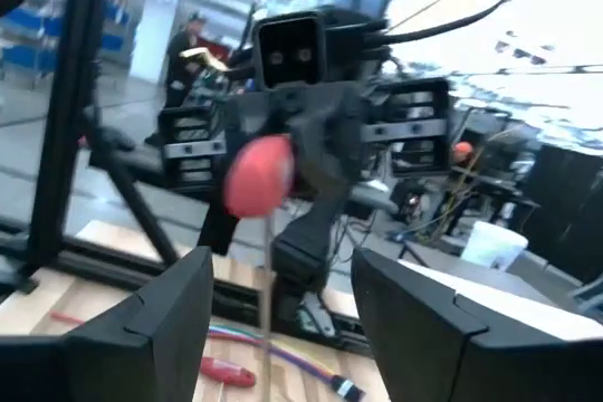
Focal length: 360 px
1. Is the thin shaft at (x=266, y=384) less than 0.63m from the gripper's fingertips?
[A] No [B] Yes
[B] Yes
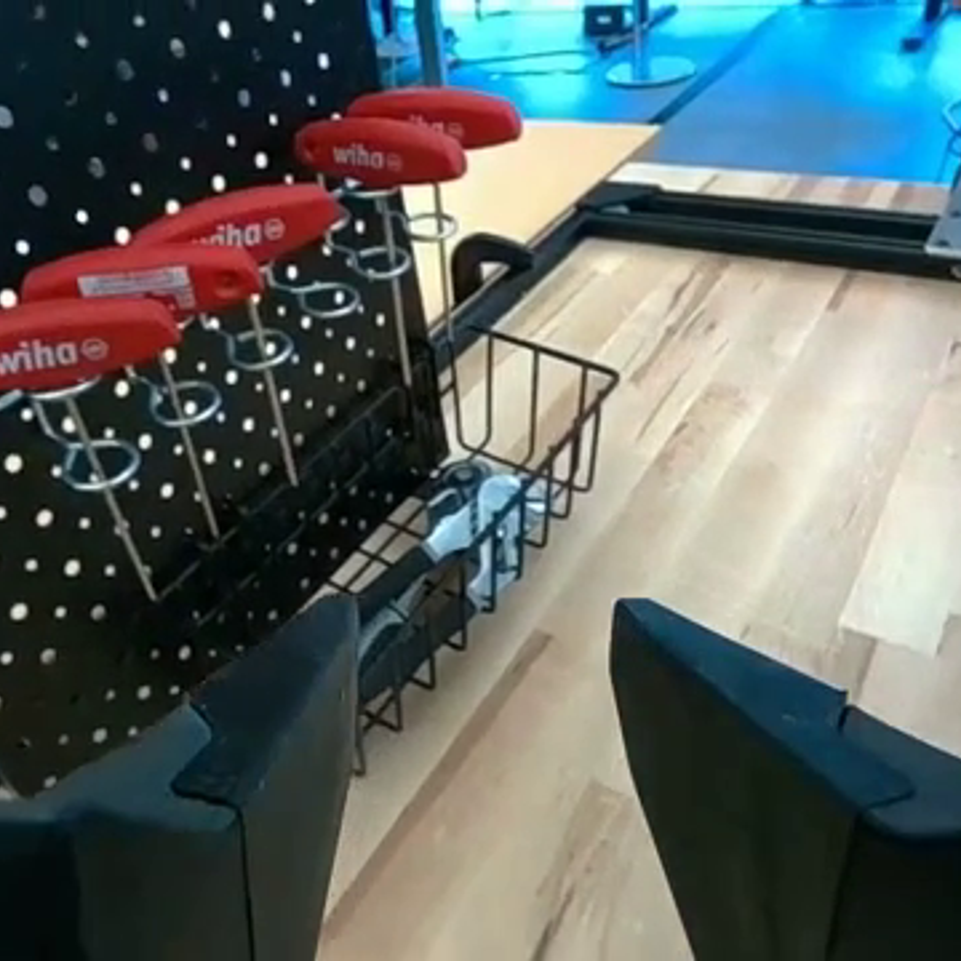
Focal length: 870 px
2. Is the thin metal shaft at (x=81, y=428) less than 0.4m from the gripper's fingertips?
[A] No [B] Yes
[B] Yes
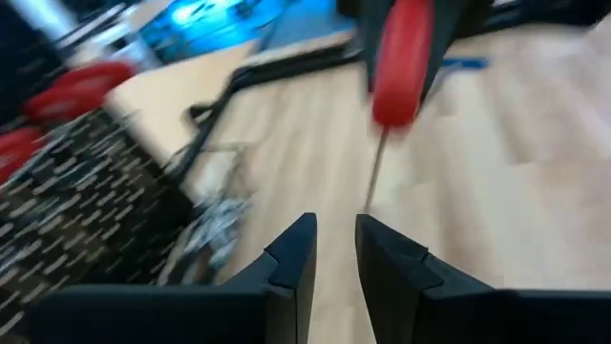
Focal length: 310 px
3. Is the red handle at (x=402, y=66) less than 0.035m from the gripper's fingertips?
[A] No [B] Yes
[A] No
